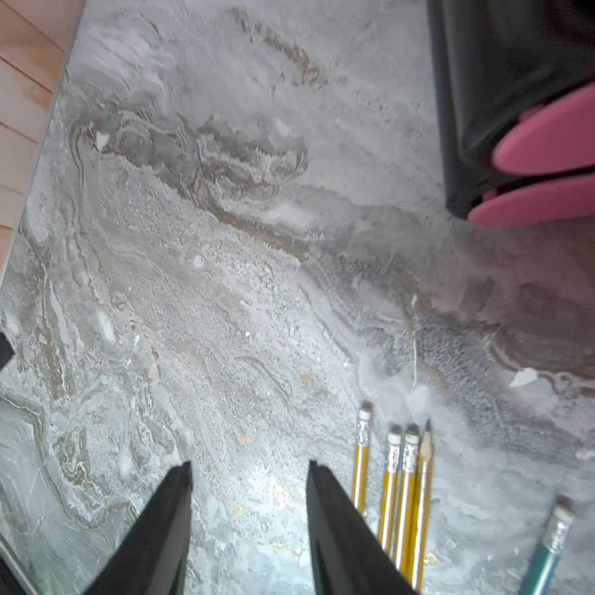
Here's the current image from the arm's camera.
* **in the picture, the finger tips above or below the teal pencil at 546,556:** Above
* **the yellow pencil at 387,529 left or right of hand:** Right
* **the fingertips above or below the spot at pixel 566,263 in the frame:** Below
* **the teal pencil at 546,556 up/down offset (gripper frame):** 0.088 m down
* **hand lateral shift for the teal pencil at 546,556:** 0.141 m right
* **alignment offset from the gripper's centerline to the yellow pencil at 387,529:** 0.077 m right and 0.109 m down
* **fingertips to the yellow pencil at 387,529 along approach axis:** 0.051 m
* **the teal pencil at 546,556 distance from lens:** 0.159 m
